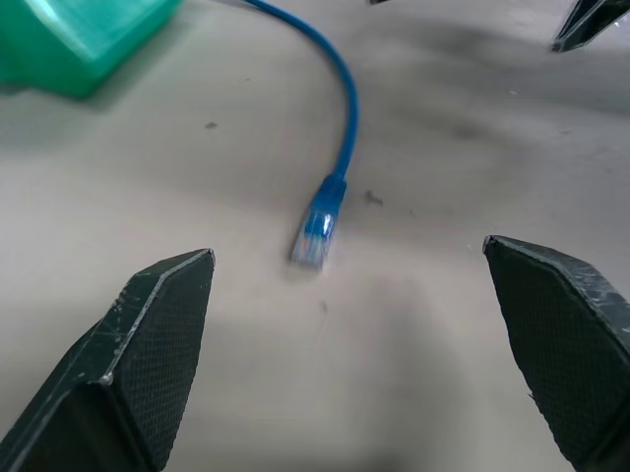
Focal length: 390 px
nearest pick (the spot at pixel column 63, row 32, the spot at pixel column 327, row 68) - The spot at pixel column 63, row 32.
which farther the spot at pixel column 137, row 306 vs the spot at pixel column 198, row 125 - The spot at pixel column 198, row 125.
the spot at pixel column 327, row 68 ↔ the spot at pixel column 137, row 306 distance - 17.5 centimetres.
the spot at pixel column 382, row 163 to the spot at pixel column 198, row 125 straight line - 8.5 centimetres.
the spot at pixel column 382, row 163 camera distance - 16.3 centimetres.
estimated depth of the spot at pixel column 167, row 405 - 7.0 centimetres.
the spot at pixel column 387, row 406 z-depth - 10.4 centimetres.
